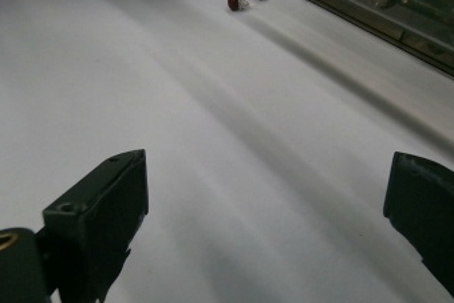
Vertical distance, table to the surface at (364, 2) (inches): 0.7
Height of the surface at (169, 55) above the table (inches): 0.0
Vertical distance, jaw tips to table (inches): 1.1
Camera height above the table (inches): 5.0
